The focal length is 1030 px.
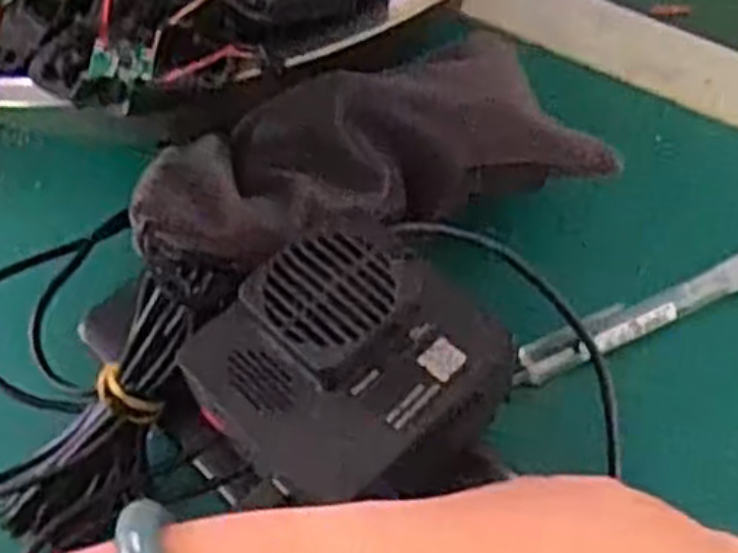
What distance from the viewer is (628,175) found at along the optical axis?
40.1 cm

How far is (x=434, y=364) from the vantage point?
0.299m

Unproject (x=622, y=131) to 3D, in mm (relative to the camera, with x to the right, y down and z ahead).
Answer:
(101, -58, 411)

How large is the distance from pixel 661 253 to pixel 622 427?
76 mm

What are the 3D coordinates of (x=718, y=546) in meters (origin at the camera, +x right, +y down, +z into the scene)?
(0.086, 0.066, 0.251)

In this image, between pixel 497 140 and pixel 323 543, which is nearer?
pixel 323 543

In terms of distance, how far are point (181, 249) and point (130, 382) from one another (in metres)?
0.045

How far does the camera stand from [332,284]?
0.301 metres

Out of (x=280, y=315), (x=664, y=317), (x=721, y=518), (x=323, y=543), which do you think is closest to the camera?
(x=323, y=543)

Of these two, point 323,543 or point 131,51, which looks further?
point 131,51

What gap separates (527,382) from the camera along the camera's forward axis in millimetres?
361

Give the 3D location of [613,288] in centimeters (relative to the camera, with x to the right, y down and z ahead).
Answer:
(9.0, 0.5, 37.8)

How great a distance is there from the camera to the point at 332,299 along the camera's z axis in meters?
0.298

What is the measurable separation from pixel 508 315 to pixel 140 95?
15.8cm

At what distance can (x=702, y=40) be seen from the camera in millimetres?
442

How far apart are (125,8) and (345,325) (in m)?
0.126

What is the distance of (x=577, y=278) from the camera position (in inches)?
14.91

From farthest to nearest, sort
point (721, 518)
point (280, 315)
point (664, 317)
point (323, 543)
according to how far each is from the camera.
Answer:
point (664, 317) → point (721, 518) → point (280, 315) → point (323, 543)

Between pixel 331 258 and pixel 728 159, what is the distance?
0.187 m

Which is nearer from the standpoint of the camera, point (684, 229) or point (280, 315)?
point (280, 315)

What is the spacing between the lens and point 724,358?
0.361 metres

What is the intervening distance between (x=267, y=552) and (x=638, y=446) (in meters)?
0.160

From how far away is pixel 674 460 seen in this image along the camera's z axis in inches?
13.42
